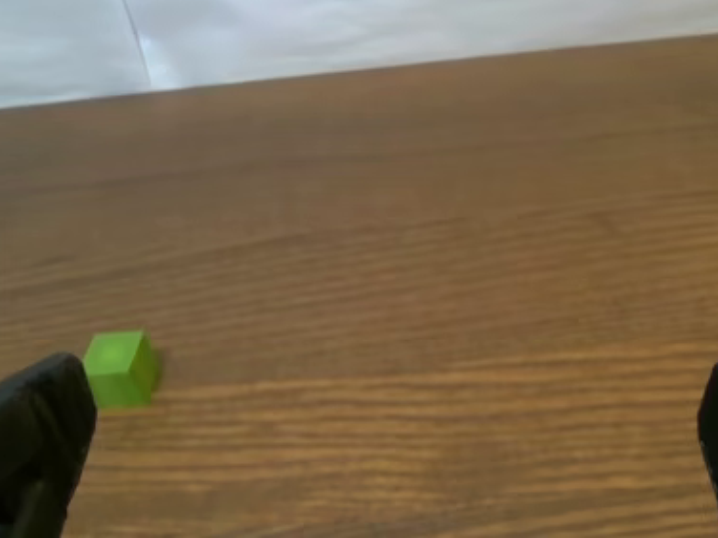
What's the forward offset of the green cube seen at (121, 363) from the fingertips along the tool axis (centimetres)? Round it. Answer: 13 centimetres.
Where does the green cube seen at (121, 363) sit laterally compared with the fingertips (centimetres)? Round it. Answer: Left by 14 centimetres.
